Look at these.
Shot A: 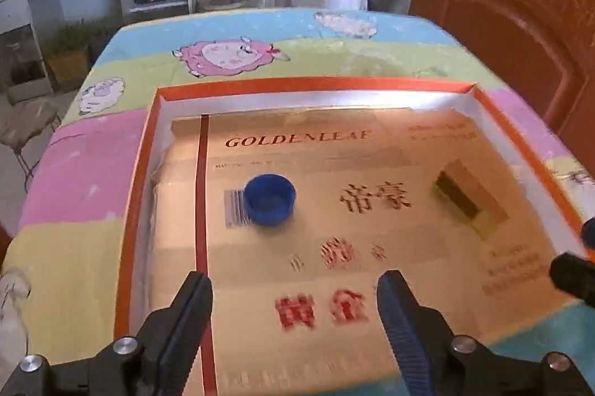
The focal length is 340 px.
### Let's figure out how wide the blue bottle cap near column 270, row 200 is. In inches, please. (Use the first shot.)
To fit around the blue bottle cap near column 270, row 200, the fingers should spread 1.3 in.

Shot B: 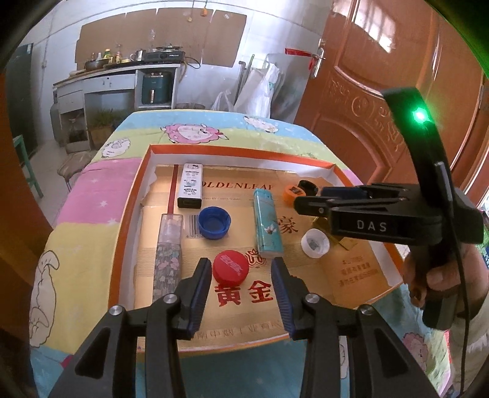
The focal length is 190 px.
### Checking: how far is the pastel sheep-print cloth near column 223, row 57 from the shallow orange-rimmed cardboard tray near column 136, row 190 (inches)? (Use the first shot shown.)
Straight-line distance, the pastel sheep-print cloth near column 223, row 57 to the shallow orange-rimmed cardboard tray near column 136, row 190: 9.4 in.

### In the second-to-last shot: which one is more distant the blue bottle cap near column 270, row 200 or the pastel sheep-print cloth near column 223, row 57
Given the blue bottle cap near column 270, row 200 and the pastel sheep-print cloth near column 223, row 57, the farther one from the lens is the pastel sheep-print cloth.

